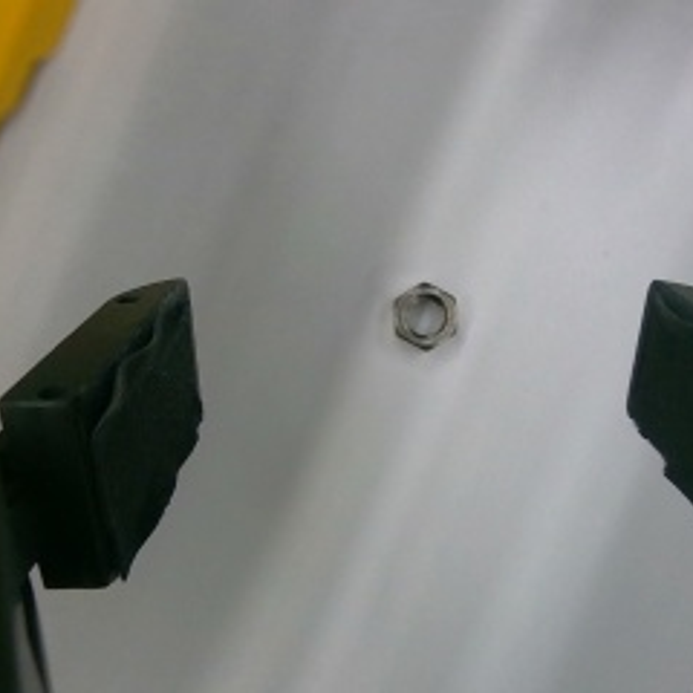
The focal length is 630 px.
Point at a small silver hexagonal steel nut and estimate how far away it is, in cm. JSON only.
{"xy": [425, 298], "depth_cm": 21.6}
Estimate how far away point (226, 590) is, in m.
0.220
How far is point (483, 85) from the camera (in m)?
0.221
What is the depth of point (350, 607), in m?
0.219
